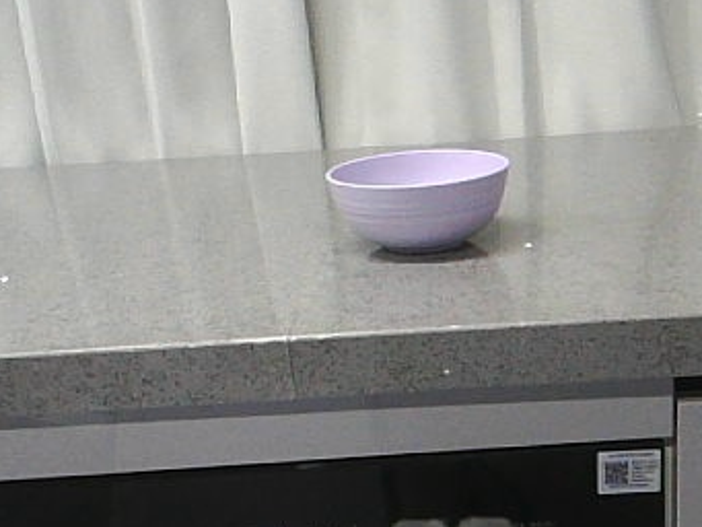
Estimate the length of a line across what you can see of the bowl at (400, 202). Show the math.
Actual size ~ 11.6 cm
Edges: (336, 206), (500, 197)
Apparent size = sqrt((500 - 336)**2 + (206 - 197)**2) = 164 px
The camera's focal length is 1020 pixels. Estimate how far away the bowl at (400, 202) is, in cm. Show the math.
Distance = focal length * actual size / apparent size = 1020 * 11.6 / 164 = 72.1 cm
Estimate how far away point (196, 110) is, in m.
1.194
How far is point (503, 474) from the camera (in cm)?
64.7
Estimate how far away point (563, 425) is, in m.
0.633
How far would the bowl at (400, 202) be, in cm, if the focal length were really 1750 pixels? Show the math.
Distance = focal length * actual size / apparent size = 1750 * 11.6 / 164 = 123.8 cm
